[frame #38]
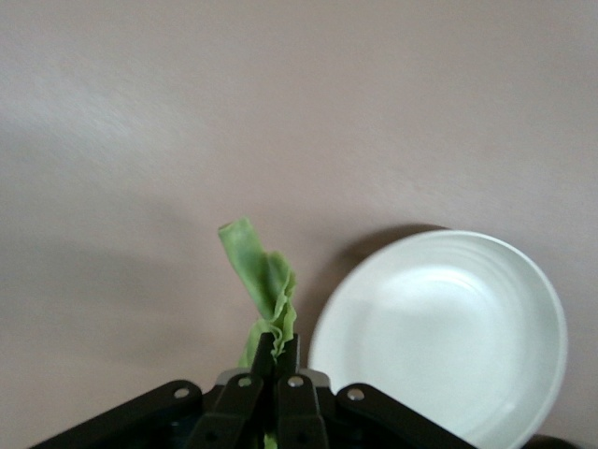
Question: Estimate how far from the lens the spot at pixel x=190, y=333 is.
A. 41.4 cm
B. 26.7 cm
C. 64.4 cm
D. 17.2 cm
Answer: B. 26.7 cm

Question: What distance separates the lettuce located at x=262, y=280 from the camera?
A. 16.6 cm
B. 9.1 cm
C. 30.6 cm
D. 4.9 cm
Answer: A. 16.6 cm

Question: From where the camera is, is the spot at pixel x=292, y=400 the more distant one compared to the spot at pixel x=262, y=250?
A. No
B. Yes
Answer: A. No

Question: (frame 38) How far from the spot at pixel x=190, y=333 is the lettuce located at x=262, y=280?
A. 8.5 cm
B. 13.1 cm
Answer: B. 13.1 cm

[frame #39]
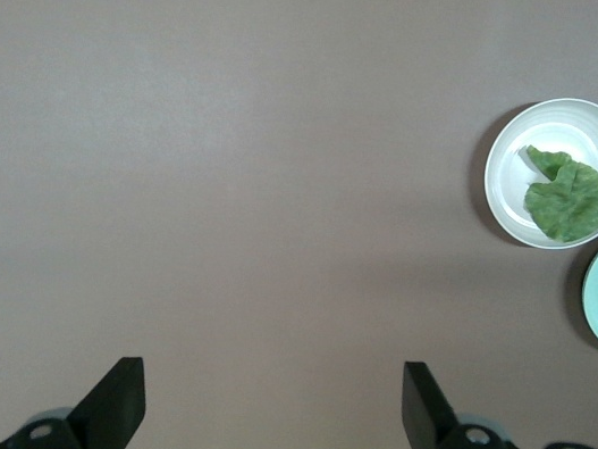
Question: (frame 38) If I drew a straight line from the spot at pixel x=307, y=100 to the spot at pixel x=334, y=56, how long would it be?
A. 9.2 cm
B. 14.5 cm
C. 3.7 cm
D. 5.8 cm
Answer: C. 3.7 cm

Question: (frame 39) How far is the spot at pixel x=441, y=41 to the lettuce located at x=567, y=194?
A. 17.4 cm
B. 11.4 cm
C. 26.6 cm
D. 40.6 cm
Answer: C. 26.6 cm

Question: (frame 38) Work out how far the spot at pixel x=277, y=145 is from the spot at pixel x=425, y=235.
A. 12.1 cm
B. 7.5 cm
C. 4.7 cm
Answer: A. 12.1 cm

